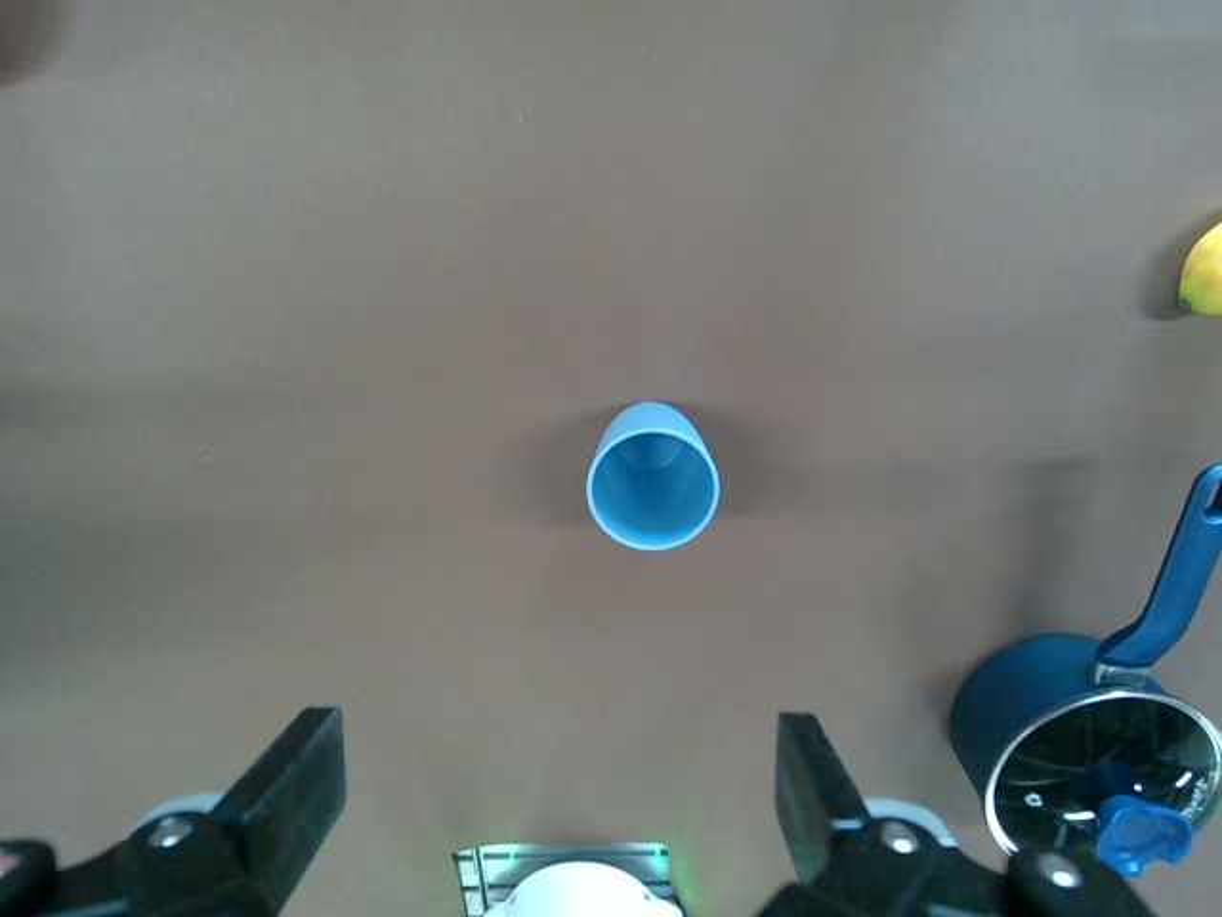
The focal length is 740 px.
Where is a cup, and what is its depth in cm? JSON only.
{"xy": [652, 482], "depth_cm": 52.4}
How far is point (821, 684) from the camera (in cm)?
60.4
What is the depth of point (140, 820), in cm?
67.2
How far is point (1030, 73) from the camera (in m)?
0.449
